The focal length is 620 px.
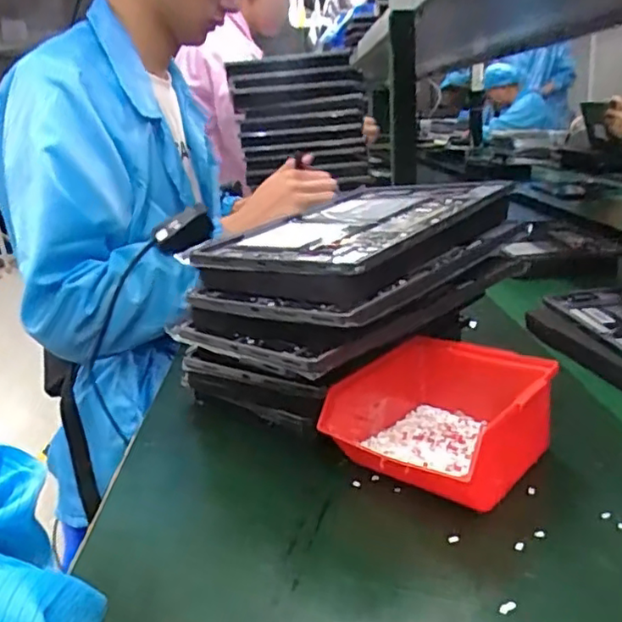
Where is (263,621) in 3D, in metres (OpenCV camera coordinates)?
(-0.025, 0.165, 0.329)

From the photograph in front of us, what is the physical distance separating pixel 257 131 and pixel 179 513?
2.826 ft

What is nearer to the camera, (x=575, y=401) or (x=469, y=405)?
(x=469, y=405)

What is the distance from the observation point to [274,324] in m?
0.42

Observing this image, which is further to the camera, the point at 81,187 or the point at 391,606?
the point at 81,187

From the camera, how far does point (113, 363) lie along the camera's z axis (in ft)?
2.70

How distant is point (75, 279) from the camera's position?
700mm

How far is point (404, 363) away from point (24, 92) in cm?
52.1

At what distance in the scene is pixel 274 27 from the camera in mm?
1612

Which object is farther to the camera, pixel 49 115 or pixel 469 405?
pixel 49 115

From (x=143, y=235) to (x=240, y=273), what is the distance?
0.35 meters

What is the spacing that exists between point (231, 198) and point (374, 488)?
68.9 cm

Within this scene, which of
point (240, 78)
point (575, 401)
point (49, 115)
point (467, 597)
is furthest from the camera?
point (240, 78)

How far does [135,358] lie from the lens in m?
0.83

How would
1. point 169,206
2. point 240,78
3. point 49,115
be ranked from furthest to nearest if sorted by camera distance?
point 240,78 > point 169,206 > point 49,115

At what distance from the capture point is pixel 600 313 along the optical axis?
26.41 inches

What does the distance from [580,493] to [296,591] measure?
19.6cm

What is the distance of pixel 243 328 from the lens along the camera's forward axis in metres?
0.44

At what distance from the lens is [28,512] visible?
307 mm

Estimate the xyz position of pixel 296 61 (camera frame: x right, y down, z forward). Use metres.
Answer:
(-0.031, -0.518, 1.283)

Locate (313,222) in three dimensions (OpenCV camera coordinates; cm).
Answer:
(0.2, -8.0, 56.1)

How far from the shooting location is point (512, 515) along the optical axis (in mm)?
388

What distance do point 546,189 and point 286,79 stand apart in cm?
90.5
